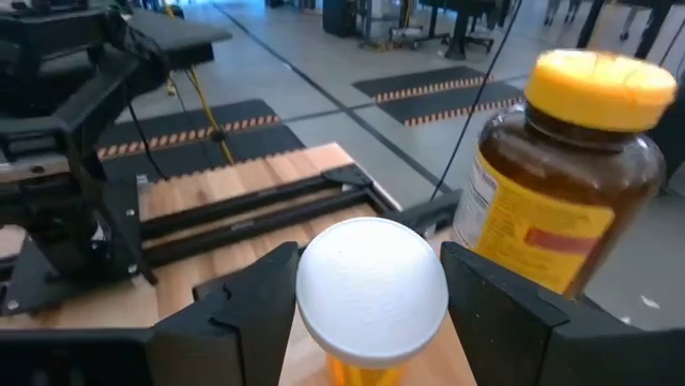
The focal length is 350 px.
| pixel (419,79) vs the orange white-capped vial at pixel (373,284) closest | the orange white-capped vial at pixel (373,284) |
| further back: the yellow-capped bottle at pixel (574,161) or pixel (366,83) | pixel (366,83) |
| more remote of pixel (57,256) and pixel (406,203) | pixel (406,203) |
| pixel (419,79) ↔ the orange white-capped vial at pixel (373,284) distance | 375 cm |
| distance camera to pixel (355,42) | 464 cm |
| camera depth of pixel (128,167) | 208 cm |
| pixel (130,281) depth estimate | 40 cm |
